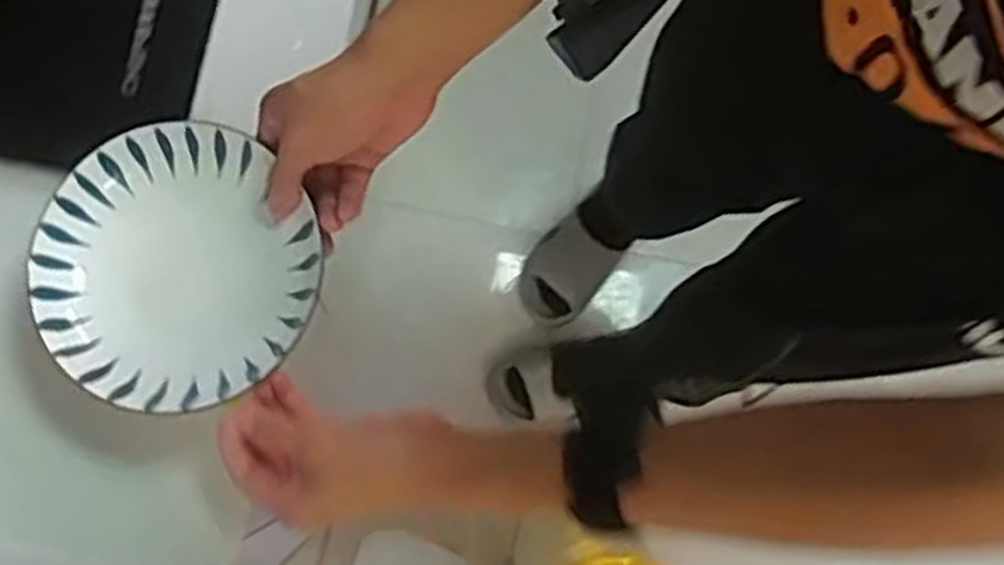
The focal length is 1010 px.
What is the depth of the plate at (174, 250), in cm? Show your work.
Edge pixels: (24, 267), (325, 267)
True size ≈ 18.1 cm
Size in the image = 325 − 24 = 301 px
Distance = focal length × true size ÷ size in the image = 1010 × 18.1 ÷ 301 = 60.7 cm
